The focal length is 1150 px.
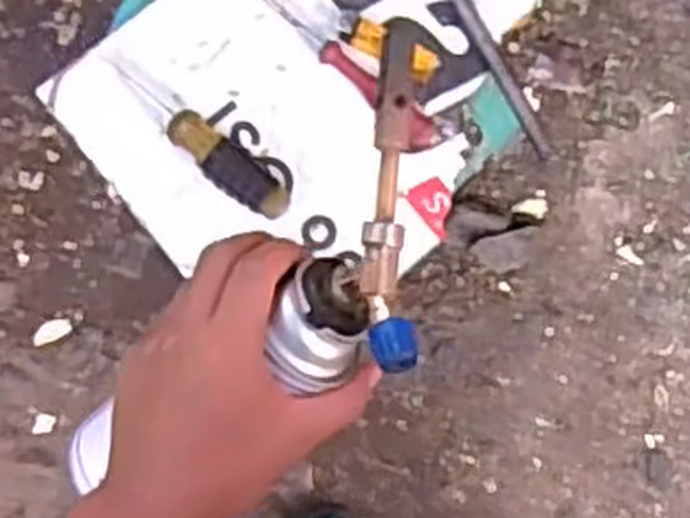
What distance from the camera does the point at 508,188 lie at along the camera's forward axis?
1.312 m

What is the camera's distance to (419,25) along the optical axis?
87.5 cm

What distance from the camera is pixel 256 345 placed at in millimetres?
502

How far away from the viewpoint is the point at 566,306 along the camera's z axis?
51.33 inches

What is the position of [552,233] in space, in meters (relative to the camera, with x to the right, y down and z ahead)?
(0.239, -0.030, 1.308)

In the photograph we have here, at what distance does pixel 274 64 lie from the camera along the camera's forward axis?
0.881 m

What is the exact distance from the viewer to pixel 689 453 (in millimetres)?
1297

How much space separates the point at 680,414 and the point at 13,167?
817mm

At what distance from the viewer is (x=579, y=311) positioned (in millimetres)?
1303

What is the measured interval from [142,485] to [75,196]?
0.903m

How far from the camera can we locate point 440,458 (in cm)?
130.7

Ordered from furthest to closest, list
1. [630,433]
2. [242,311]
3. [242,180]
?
[630,433], [242,180], [242,311]

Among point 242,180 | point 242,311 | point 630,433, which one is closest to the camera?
point 242,311

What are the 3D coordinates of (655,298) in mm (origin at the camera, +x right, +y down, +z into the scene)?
(360, 46, 1309)

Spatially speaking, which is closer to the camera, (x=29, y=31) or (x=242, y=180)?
(x=242, y=180)

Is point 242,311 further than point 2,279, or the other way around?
point 2,279

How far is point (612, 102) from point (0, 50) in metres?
0.707

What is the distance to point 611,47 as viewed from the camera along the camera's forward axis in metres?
1.322

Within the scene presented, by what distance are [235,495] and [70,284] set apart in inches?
34.70

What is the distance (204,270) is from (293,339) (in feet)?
0.164

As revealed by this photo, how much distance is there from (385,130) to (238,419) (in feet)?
0.465

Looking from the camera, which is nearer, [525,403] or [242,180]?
[242,180]

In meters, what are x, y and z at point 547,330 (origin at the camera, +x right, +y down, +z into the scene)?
(0.232, 0.083, 1.303)
